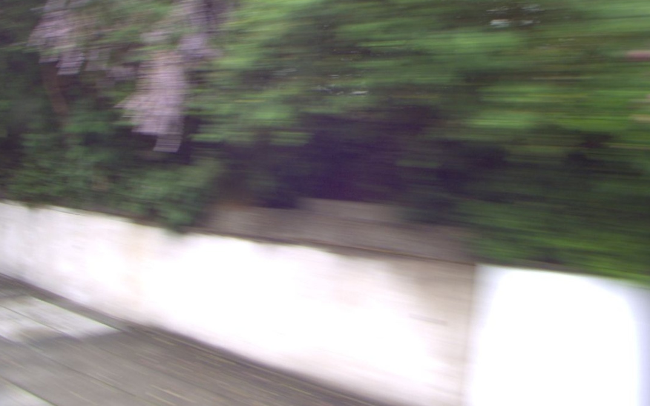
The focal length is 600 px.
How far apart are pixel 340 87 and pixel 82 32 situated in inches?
103

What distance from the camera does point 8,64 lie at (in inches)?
285

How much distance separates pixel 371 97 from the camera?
4138 millimetres

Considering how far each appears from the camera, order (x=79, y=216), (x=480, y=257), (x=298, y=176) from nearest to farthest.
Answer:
(x=480, y=257) → (x=298, y=176) → (x=79, y=216)

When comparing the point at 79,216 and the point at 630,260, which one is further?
the point at 79,216

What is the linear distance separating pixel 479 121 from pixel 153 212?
3.88 metres

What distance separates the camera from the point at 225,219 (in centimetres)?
589

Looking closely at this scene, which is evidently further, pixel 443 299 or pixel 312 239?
pixel 312 239

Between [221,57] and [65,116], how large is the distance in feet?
8.39

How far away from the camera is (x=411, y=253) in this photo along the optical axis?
4881mm

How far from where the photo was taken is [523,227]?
13.6 feet

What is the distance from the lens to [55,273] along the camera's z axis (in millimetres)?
7332

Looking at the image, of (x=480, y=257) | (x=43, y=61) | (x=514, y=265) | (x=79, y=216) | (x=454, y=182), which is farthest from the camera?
(x=79, y=216)

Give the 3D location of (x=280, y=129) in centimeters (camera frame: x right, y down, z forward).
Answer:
(-36, -56, 480)

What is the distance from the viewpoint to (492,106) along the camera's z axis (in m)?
3.79

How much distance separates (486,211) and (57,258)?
17.6ft

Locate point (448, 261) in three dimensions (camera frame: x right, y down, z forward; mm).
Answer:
(965, 439, 4673)

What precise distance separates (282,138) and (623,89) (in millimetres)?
2417

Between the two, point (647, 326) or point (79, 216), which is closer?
point (647, 326)

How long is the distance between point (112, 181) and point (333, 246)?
2.92 metres

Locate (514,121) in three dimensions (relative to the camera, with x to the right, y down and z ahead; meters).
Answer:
(1.11, -0.46, 3.55)

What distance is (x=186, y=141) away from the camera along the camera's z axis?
6040mm

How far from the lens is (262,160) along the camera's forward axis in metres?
5.74
